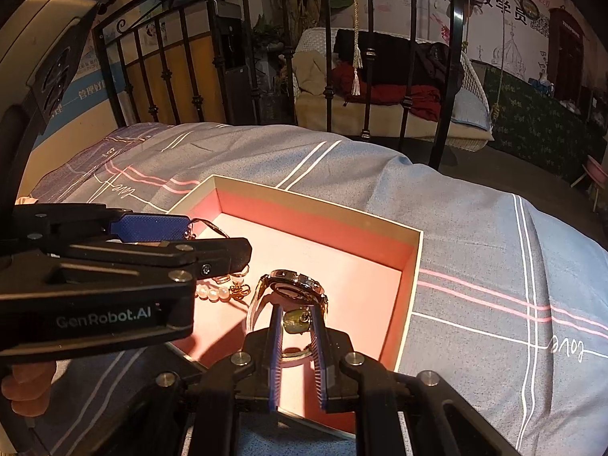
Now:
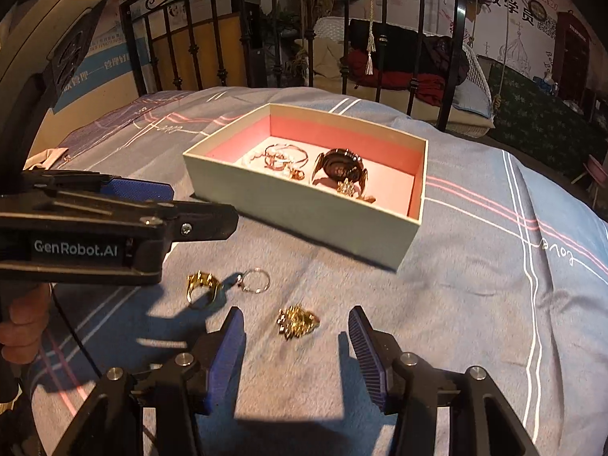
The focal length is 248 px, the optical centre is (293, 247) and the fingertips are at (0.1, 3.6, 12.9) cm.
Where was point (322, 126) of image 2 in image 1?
[281, 207]
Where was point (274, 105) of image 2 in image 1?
[220, 176]
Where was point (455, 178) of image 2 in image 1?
[456, 262]
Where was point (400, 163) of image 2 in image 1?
[384, 256]
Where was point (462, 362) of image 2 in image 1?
out of view
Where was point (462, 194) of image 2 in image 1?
[463, 292]
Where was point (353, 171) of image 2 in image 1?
[308, 299]
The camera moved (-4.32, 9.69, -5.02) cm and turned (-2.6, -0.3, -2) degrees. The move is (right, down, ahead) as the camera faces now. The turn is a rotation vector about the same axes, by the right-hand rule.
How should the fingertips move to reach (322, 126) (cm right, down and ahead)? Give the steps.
Same point in image 1: (281, 207)
Lens distortion: too large to triangulate
Estimated depth ≈ 26.7 cm
Right of the camera ≈ 3.4 cm
Down from the camera ≈ -14.3 cm
Offset = (right, down, depth) - fingertips = (3.4, -14.3, 26.7) - (0.1, 3.6, 12.9) = (3.3, -17.9, 13.8) cm
Would the fingertips close on that exact spot? no
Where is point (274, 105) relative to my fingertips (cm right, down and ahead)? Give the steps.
Same point in image 1: (220, 176)
Lens distortion: too large to triangulate
Estimated depth ≈ 27.2 cm
Right of the camera ≈ -2.5 cm
Down from the camera ≈ -17.7 cm
Offset = (right, down, depth) - fingertips = (-2.5, -17.7, 27.2) - (0.1, 3.6, 12.9) = (-2.6, -21.3, 14.3) cm
Would the fingertips close on that exact spot? no
